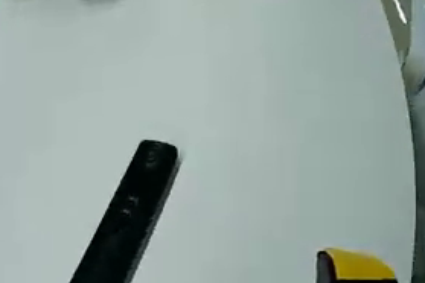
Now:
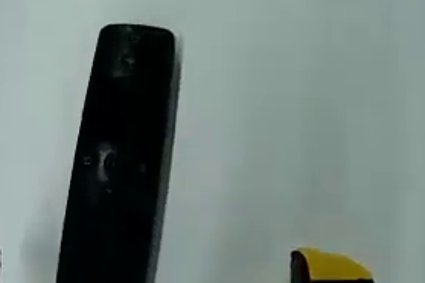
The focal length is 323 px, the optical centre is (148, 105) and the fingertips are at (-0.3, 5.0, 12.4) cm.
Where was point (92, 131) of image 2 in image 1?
[123, 189]
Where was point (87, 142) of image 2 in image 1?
[119, 193]
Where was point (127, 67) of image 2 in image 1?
[151, 163]
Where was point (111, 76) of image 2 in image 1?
[145, 165]
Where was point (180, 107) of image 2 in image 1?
[170, 196]
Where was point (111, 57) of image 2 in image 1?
[145, 156]
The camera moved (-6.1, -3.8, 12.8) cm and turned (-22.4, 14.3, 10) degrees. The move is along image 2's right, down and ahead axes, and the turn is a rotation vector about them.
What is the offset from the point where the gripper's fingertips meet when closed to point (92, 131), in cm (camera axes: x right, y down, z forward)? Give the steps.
In image 1: (123, 189)
Lens distortion: small
Corrected for the turn = (123, 189) rotated by (22.4, -14.3, -10) degrees = (44, 72)
Parallax in y = 72 - 131 = -59 px
Pixels from centre = 72 - 105 = -33 px
Depth = (focal length * move down - pixels from centre * move ahead) / parallax = (323 * (-3.8) - (-33) * 12.8) / (-59) = (-1227.4 - (-422.4)) / (-59) = -805 / (-59) = 13.6 cm
Right of the camera = (x - centre x) * depth / focal length = (92 - 148) * 13.6 / 323 = -2.4 cm
Down from the camera = (y - centre y) * depth / focal length = (131 - 105) * 13.6 / 323 = 1.1 cm
From the fingertips = (right, down, depth) - fingertips = (-2.4, 1.1, 13.6) - (-0.3, 5.0, 12.4) = (-2.1, -3.9, 1.2) cm
Between the fingers? no
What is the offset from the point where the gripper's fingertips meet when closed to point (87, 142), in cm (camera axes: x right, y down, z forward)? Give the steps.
In image 1: (119, 193)
Lens distortion: too large to triangulate
Depth ~ 13.3 cm
Right of the camera = (x - centre x) * depth / focal length = (87 - 148) * 13.3 / 323 = -2.5 cm
Down from the camera = (y - centre y) * depth / focal length = (142 - 105) * 13.3 / 323 = 1.5 cm
From the fingertips = (right, down, depth) - fingertips = (-2.5, 1.5, 13.3) - (-0.3, 5.0, 12.4) = (-2.2, -3.5, 0.9) cm
Between the fingers? no
